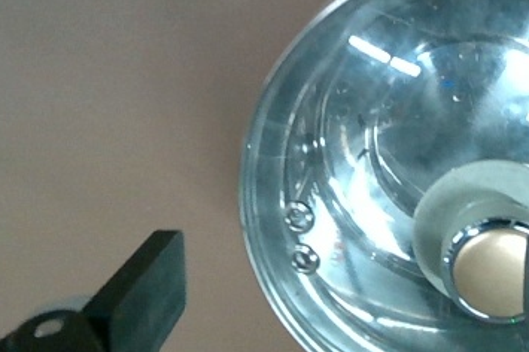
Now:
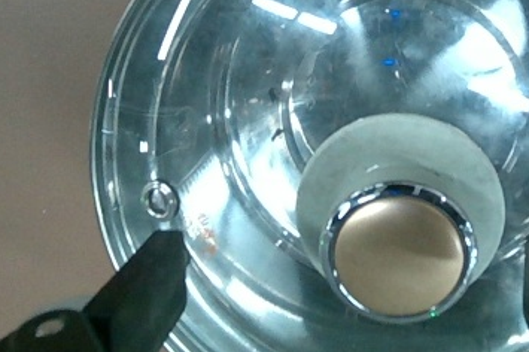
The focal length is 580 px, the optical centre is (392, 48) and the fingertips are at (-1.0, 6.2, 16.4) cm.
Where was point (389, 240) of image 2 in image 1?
[496, 262]
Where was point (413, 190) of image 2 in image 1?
[510, 223]
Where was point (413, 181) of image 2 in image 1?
[509, 216]
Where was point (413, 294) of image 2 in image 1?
[514, 301]
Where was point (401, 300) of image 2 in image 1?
[505, 306]
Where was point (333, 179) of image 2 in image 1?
[447, 215]
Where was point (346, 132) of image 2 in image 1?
[453, 175]
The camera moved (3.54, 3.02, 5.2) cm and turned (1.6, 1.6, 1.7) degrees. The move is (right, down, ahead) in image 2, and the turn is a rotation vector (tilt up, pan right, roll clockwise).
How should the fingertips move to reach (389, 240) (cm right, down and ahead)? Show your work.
Match in image 1: (496, 262)
Lens distortion: small
Without the rotation = (496, 262) rotated by (-1.6, -1.6, -1.7) degrees = (487, 277)
Shift in x = 487 - 389 = 98 px
Pixels from centre = 487 - 392 = 95 px
Depth = (focal length * move right - pixels from centre * move ahead) / shift = (580 * 3.54 - 95 * 5.2) / 98 = (2053.2 - 494) / 98 = 1559.2 / 98 = 15.9 cm
Right of the camera = (x - centre x) * depth / focal length = (389 - 392) * 15.9 / 580 = -0.1 cm
Down from the camera = (y - centre y) * depth / focal length = (240 - 48) * 15.9 / 580 = 5.3 cm
Offset = (right, down, depth) - fingertips = (-0.1, 5.3, 15.9) - (-1.0, 6.2, 16.4) = (0.9, -0.9, -0.5) cm
Is that point where the fingertips would close? yes
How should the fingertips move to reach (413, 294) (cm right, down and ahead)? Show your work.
Match in image 1: (514, 301)
Lens distortion: small
Without the rotation = (514, 301) rotated by (-1.6, -1.6, -1.7) degrees = (506, 315)
Shift in x = 506 - 413 = 93 px
Pixels from centre = 506 - 392 = 114 px
Depth = (focal length * move right - pixels from centre * move ahead) / shift = (580 * 3.54 - 114 * 5.2) / 93 = (2053.2 - 592.8) / 93 = 1460.4 / 93 = 15.7 cm
Right of the camera = (x - centre x) * depth / focal length = (413 - 392) * 15.7 / 580 = 0.6 cm
Down from the camera = (y - centre y) * depth / focal length = (294 - 48) * 15.7 / 580 = 6.7 cm
Offset = (right, down, depth) - fingertips = (0.6, 6.7, 15.7) - (-1.0, 6.2, 16.4) = (1.6, 0.5, -0.7) cm
Is that point where the fingertips would close? yes
